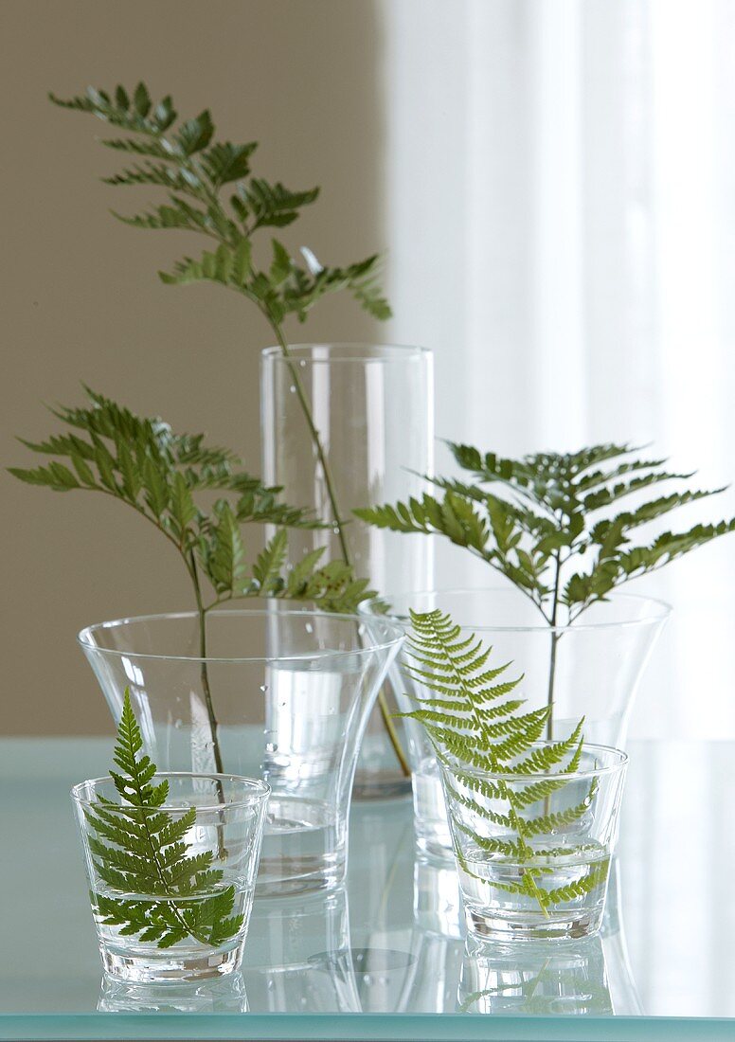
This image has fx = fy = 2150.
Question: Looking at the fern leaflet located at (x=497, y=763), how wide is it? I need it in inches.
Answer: 2.7 inches.

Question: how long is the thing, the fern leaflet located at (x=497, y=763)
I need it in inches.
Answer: 5.7 inches.

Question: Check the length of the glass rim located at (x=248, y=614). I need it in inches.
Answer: 6.2 inches.

